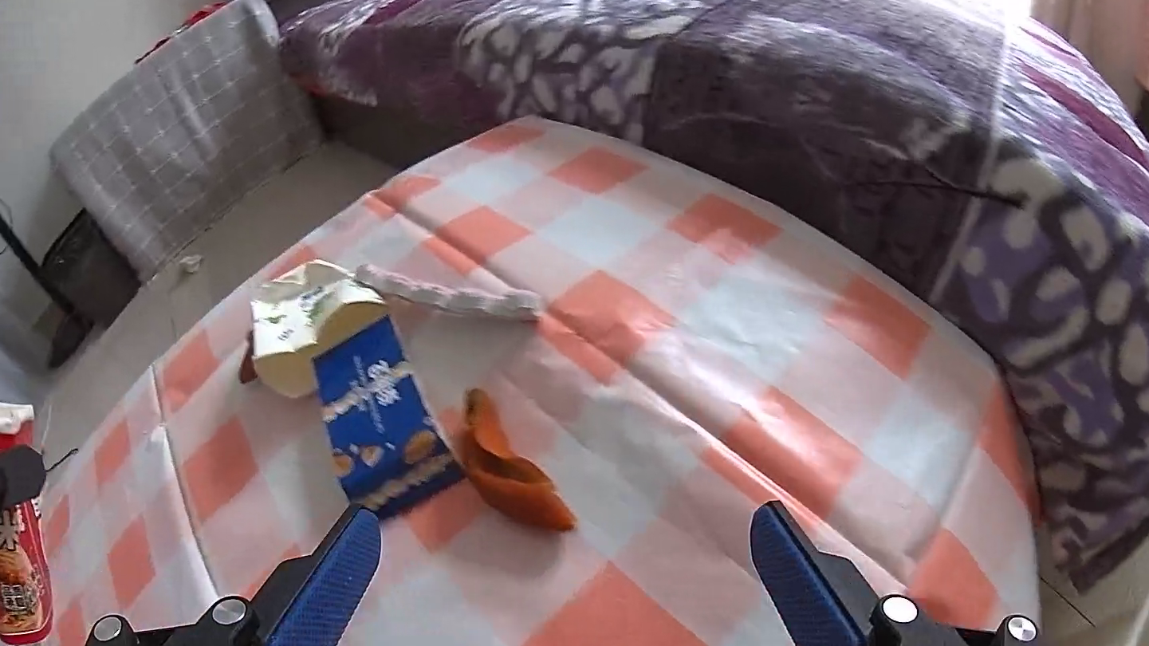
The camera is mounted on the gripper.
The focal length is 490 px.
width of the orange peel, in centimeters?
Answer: 2.4
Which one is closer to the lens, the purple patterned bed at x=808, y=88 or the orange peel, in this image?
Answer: orange peel
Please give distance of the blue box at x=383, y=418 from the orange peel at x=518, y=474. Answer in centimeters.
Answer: 7.3
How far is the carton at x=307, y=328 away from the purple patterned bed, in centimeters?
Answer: 35.6
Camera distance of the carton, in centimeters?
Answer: 25.7
